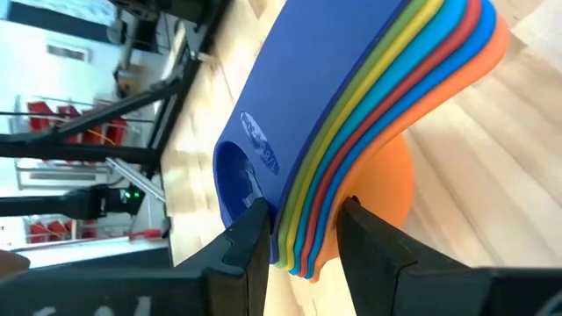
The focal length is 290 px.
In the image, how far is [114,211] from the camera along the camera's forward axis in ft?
2.55

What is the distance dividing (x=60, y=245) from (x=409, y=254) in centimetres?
365.7

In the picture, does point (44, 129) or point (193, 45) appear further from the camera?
point (44, 129)

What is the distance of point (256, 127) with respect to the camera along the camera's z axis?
10.2 cm

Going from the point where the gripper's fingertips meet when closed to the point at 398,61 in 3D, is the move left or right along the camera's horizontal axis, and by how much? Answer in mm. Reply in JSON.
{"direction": "right", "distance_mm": 19}

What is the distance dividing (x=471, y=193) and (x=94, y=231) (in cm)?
453.0

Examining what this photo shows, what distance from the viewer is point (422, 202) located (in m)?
0.17

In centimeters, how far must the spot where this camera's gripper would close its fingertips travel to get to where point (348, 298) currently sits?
13.4

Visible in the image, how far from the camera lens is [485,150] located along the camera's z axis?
5.72 inches

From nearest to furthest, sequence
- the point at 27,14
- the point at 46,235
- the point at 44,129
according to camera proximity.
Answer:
the point at 44,129
the point at 27,14
the point at 46,235

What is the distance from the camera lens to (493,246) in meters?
0.14

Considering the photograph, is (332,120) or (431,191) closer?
(332,120)

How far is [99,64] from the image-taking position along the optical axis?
464.7cm

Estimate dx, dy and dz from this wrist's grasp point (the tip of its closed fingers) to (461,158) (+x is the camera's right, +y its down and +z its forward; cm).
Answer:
(8.9, -2.0, 4.5)

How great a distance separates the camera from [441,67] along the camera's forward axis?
0.231 feet

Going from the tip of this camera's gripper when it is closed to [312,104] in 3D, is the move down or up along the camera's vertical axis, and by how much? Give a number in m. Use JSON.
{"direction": "up", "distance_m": 0.035}

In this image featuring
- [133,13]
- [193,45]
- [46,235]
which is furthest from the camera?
[46,235]

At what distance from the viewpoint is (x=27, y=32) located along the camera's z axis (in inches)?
156.71

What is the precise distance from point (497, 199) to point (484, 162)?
0.02m

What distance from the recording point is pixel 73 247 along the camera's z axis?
111.59 inches

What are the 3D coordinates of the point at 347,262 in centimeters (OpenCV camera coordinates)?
(2.2, 3.2, 9.2)

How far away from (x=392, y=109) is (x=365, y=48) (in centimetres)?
1.9

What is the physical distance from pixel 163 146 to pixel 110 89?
5.07m

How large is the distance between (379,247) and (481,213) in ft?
0.36

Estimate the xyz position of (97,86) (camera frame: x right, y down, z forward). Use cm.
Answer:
(-300.4, -124.3, 468.7)

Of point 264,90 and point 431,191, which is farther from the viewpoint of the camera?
point 431,191

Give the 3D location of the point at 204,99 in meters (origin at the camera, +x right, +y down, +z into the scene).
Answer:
(-0.120, -0.100, 0.462)
